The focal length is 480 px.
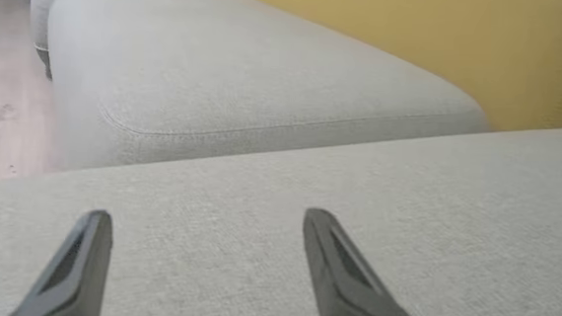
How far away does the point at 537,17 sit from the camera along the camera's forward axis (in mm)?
720

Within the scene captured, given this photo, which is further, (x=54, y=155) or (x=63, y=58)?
(x=54, y=155)

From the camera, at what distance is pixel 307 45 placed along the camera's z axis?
2.625 ft

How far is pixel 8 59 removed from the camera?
1772mm

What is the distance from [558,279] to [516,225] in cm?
5.2

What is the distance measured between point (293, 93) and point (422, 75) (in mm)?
256

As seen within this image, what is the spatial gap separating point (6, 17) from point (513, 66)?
8.570ft

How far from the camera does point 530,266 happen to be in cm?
27.4

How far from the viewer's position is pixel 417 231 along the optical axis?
0.958 ft

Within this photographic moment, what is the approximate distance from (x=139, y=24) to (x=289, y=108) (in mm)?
411

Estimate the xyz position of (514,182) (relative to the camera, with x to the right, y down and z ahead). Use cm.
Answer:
(16.8, 1.8, 37.5)

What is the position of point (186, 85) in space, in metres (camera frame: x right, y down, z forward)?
(-0.117, -0.090, 0.591)

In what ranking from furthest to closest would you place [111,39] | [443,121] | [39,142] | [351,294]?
[39,142], [111,39], [443,121], [351,294]

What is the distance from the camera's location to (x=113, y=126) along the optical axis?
1.737 ft

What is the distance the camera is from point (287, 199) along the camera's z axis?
0.316 meters

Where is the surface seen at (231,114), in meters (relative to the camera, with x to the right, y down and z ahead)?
(-0.058, -0.051, 0.558)

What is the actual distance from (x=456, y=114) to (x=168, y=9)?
60.1 cm

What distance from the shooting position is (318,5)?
1199mm

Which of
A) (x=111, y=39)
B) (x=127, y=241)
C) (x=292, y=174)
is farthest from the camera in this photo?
(x=111, y=39)

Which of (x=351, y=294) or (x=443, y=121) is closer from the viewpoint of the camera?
(x=351, y=294)

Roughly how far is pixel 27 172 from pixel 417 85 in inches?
32.86

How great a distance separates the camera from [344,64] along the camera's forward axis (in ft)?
2.416

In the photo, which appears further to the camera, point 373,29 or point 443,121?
point 373,29
